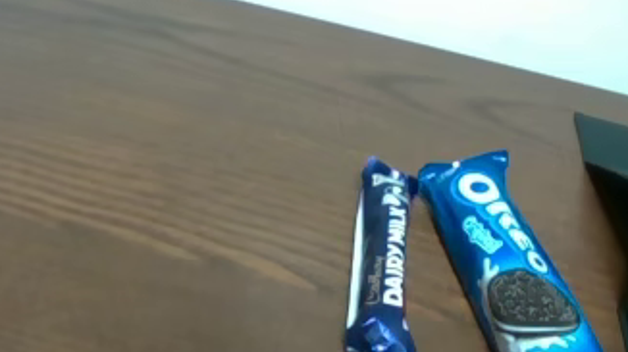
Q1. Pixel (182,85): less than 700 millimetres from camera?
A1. Yes

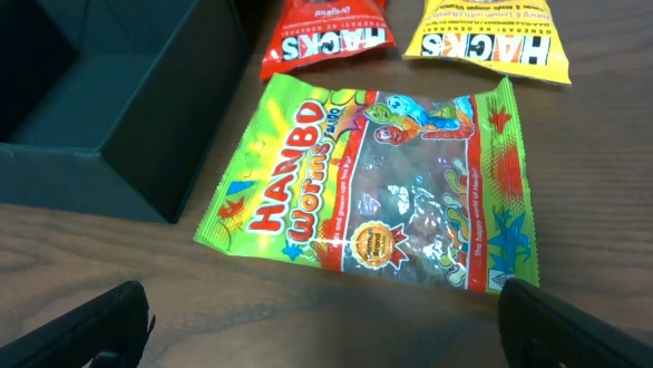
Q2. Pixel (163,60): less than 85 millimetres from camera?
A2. No

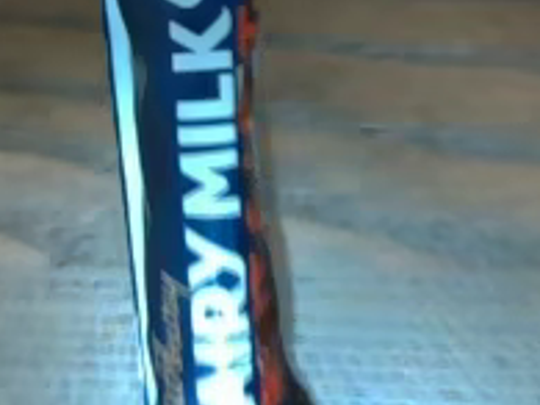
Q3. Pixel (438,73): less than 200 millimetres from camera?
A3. Yes

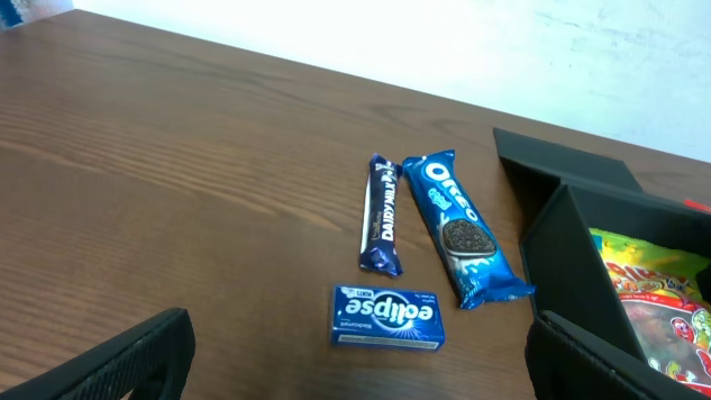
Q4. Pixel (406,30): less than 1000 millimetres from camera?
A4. Yes

